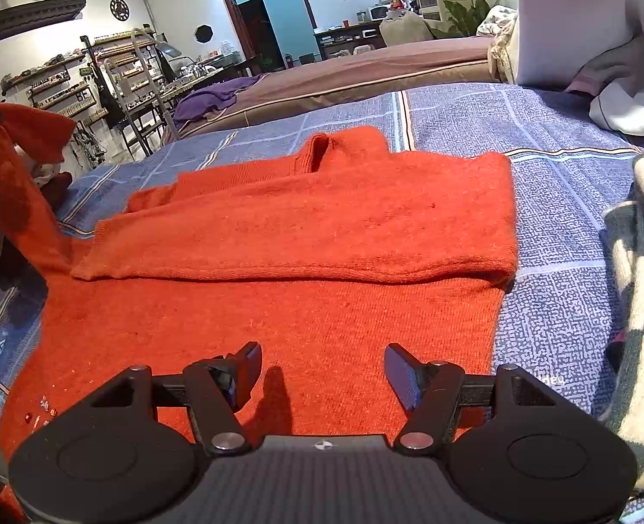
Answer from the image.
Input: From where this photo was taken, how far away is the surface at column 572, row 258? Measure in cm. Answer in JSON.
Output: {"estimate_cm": 18.1}
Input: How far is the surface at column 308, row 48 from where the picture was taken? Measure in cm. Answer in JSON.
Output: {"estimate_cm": 435.2}
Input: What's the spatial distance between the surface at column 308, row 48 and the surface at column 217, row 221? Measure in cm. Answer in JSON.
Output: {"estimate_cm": 528.6}
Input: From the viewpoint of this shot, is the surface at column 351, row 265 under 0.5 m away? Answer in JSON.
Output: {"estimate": true}
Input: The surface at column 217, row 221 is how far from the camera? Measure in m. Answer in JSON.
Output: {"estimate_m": 0.301}
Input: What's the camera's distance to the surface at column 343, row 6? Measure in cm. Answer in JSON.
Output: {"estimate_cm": 378.2}
